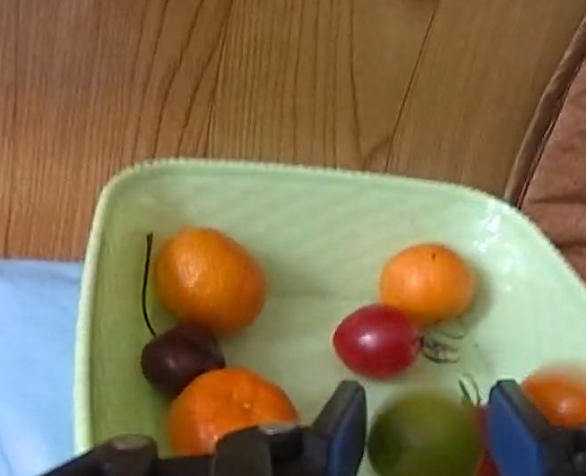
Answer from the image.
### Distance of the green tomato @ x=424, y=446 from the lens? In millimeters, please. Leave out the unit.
139

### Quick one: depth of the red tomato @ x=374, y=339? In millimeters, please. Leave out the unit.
230

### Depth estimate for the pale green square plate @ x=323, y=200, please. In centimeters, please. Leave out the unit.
26.6

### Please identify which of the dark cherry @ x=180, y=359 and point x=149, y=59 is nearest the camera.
dark cherry @ x=180, y=359

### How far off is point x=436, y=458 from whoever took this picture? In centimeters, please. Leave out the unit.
13.8

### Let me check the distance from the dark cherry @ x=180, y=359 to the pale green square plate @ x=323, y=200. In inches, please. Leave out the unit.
3.6

